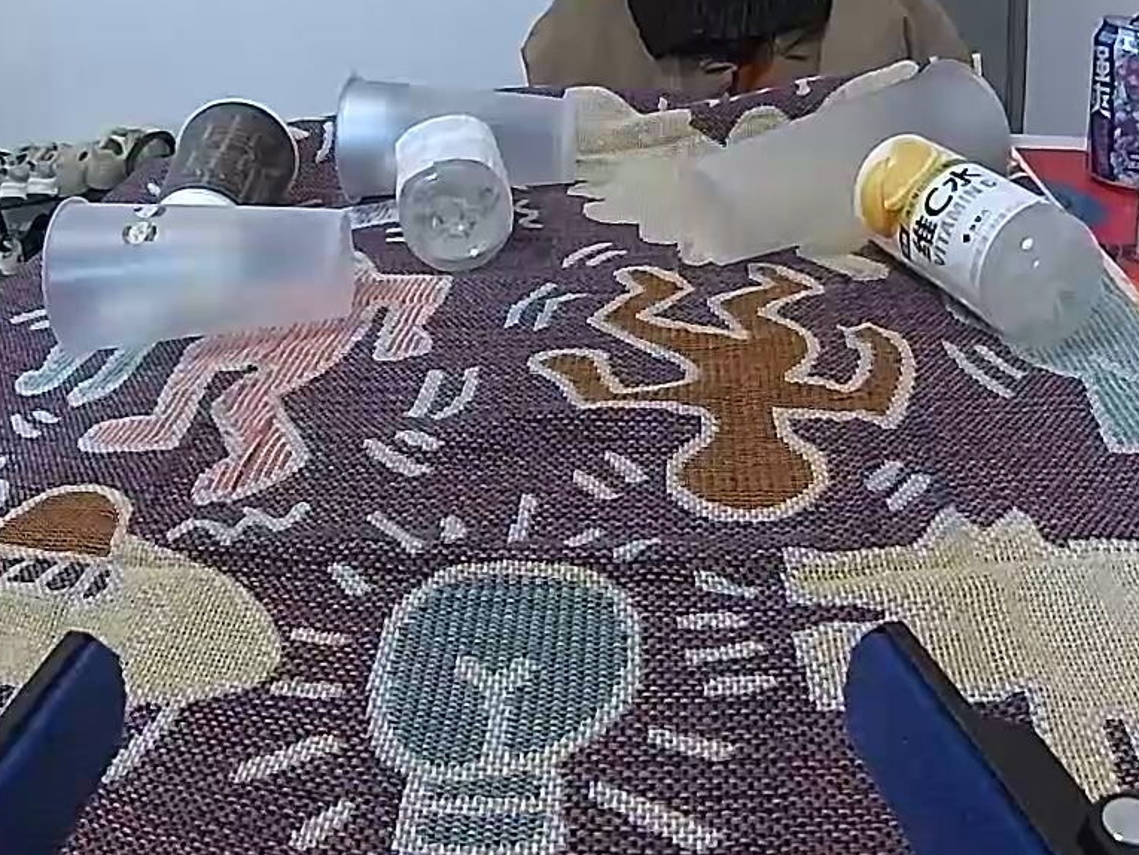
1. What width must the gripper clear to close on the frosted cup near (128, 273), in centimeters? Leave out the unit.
6.8
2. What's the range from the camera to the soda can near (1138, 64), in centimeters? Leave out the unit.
45.1
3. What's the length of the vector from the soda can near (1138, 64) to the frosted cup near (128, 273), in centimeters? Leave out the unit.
61.7
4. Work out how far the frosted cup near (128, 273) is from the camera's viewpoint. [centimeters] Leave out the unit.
43.8
